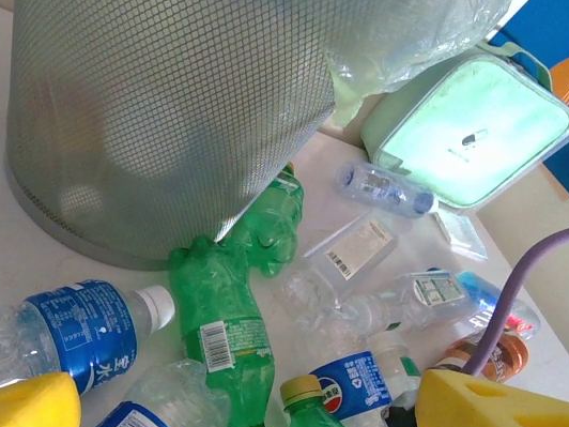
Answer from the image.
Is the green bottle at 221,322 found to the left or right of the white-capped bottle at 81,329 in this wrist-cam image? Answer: Right
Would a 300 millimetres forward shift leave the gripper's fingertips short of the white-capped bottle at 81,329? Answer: No
